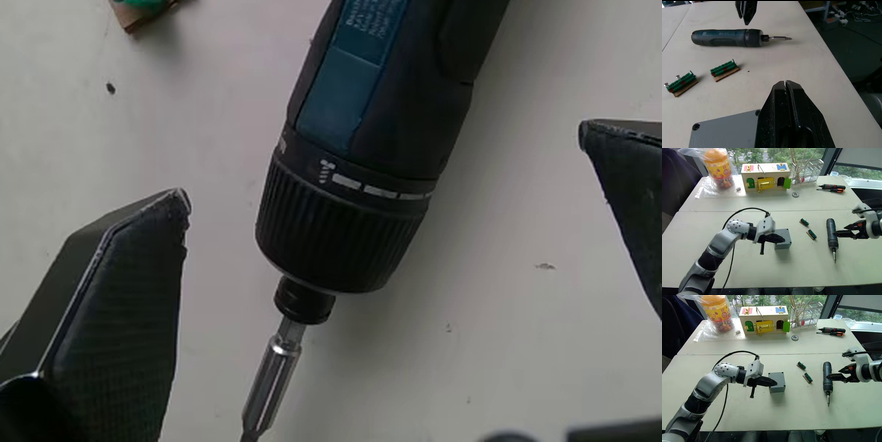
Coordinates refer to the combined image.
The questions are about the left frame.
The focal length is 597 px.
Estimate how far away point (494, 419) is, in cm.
15.3
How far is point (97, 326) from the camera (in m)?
0.069
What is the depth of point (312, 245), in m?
0.128
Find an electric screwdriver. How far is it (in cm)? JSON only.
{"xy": [439, 26], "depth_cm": 11.6}
